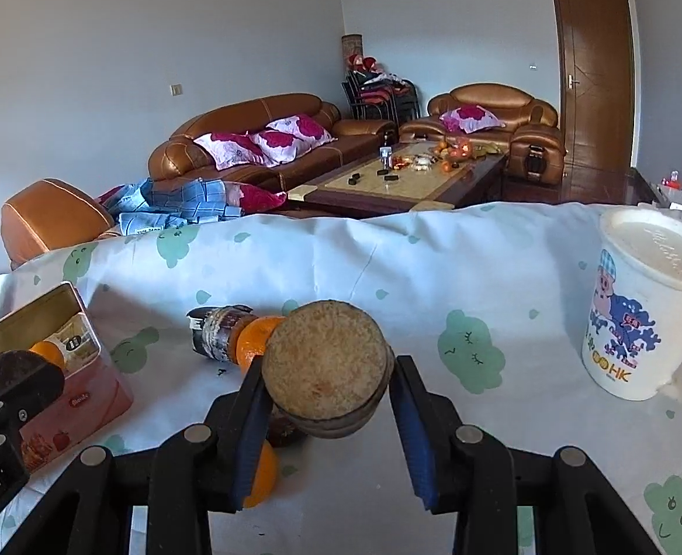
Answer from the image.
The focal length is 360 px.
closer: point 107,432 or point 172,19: Point 107,432.
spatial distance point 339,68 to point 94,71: 287 cm.
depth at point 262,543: 13 cm.
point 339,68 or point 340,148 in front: Point 340,148.
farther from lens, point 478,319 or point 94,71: Point 94,71.
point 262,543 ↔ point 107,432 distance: 14 cm.
